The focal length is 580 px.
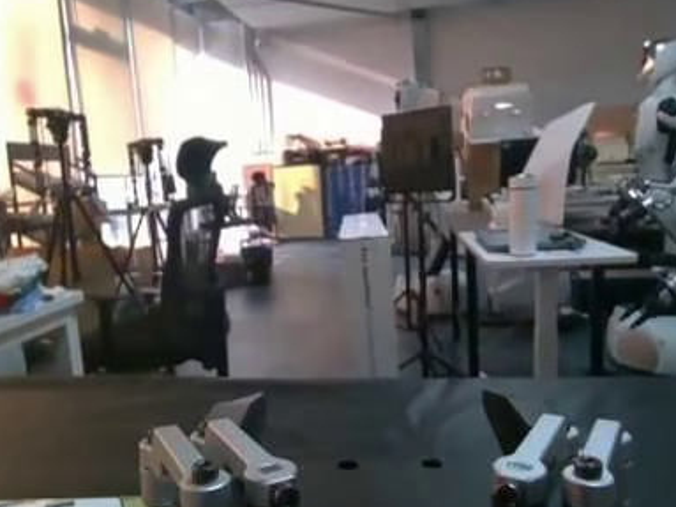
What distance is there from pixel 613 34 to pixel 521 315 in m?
5.32

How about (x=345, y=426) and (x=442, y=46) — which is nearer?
(x=345, y=426)

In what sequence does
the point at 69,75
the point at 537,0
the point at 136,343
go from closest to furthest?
the point at 136,343 < the point at 69,75 < the point at 537,0

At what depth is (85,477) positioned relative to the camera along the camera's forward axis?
504 millimetres

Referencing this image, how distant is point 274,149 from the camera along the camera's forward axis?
7624 millimetres

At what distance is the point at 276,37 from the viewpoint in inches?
290.11

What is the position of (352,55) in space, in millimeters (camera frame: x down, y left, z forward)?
(-2486, -181, 7392)

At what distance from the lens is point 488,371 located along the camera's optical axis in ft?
9.32

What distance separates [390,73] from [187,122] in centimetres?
268.0

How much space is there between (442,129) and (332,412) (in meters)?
1.77

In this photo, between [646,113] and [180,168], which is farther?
[646,113]

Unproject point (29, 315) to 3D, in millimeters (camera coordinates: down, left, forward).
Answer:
(129, 641, 1210)

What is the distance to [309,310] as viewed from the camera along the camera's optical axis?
421.8cm

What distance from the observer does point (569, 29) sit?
7312 millimetres

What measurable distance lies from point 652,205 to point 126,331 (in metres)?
2.11

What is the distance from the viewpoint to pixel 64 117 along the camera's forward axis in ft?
9.38

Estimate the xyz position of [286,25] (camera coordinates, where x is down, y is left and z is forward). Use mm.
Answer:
(-2844, 638, 7356)

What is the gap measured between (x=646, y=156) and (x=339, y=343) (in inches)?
74.28

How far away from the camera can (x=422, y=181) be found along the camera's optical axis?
88.56 inches

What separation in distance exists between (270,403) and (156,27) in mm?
7262

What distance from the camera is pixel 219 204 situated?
2229 millimetres

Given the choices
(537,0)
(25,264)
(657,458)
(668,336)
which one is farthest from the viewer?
(537,0)
